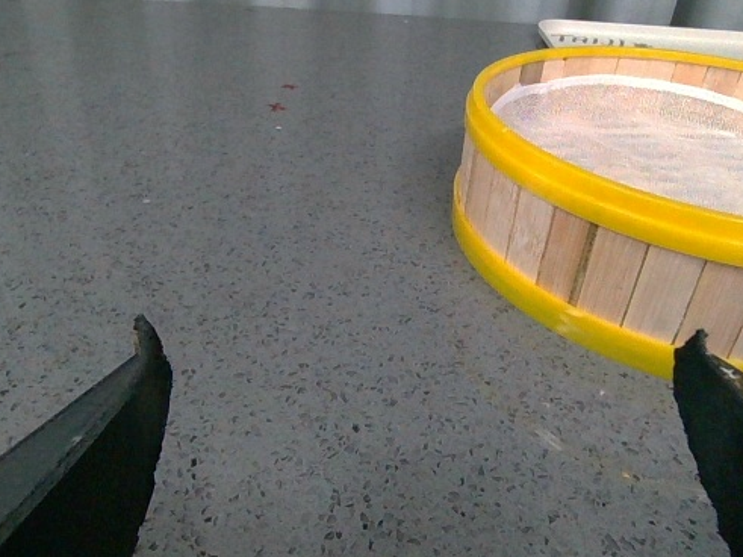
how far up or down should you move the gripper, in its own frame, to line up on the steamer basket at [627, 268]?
The gripper should go 4.4 centimeters down.
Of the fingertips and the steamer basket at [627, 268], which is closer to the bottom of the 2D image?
The fingertips are closer to the bottom edge than the steamer basket at [627, 268].
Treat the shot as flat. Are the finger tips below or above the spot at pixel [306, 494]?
In the shot, the finger tips are above the spot at pixel [306, 494].
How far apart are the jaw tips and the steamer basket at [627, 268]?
Around 13.6 centimeters, I'd say.
